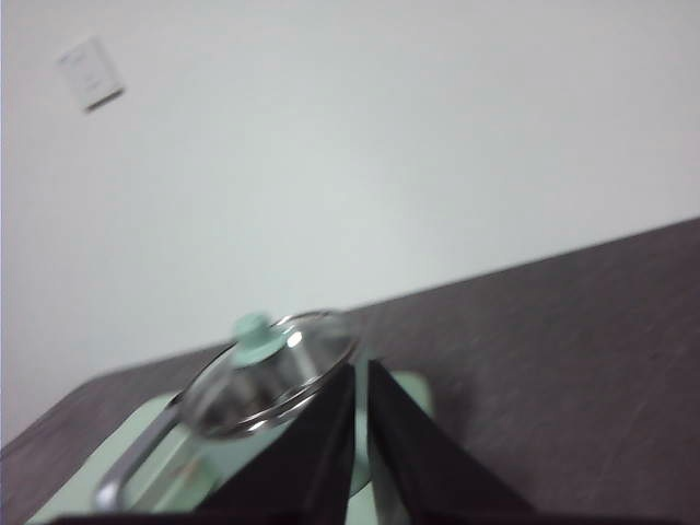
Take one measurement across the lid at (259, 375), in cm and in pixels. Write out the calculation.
Physical size ≈ 14.1 cm
Endpoints: (202, 436), (319, 312)
Apparent size = √((319 − 202)² + (436 − 312)²) = 170 px
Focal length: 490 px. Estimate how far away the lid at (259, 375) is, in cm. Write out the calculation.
Depth = focal length × physical size ÷ apparent size = 490 × 14.1 ÷ 170 = 40.6 cm
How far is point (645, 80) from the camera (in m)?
0.613
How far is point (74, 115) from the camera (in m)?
0.819
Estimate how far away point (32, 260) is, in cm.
95.5
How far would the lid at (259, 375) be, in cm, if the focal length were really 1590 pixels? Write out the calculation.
Depth = focal length × physical size ÷ apparent size = 1590 × 14.1 ÷ 170 = 131.9 cm
